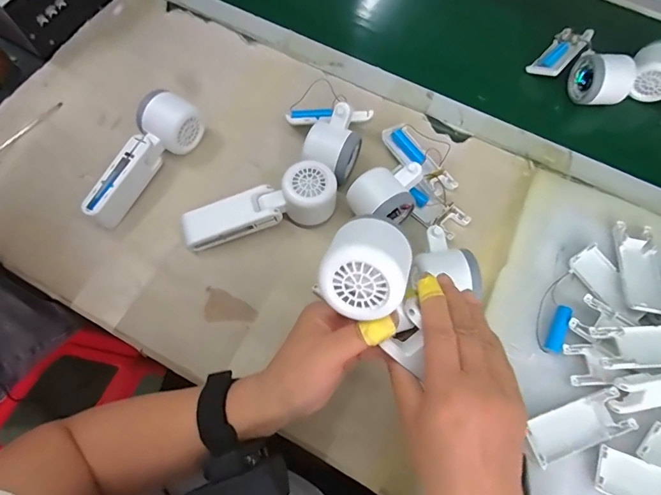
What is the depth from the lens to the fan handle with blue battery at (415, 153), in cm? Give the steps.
Edges: (394, 127), (449, 190)
Real span across the line of sight ≈ 9.9 cm
Span in the image = √((449 - 394)² + (190 - 127)²) = 84 px
Focal length ≈ 410 px
Depth = focal length · real span / span in the image = 410 · 9.9 / 84 = 48.3 cm
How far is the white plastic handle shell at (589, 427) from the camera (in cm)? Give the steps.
Edges: (535, 460), (633, 418)
Real span across the line of sight ≈ 10.0 cm
Span in the image = √((633 - 535)² + (460 - 418)²) = 107 px
Depth = focal length · real span / span in the image = 410 · 10.0 / 107 = 38.3 cm
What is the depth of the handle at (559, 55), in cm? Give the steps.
Edges: (539, 75), (589, 29)
Real span across the line of sight ≈ 9.2 cm
Span in the image = √((589 - 539)² + (75 - 29)²) = 68 px
Depth = focal length · real span / span in the image = 410 · 9.2 / 68 = 55.5 cm
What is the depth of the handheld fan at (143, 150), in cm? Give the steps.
Edges: (182, 97), (106, 228)
Real span across the line of sight ≈ 16.7 cm
Span in the image = √((182 - 106)² + (228 - 97)²) = 151 px
Depth = focal length · real span / span in the image = 410 · 16.7 / 151 = 45.3 cm
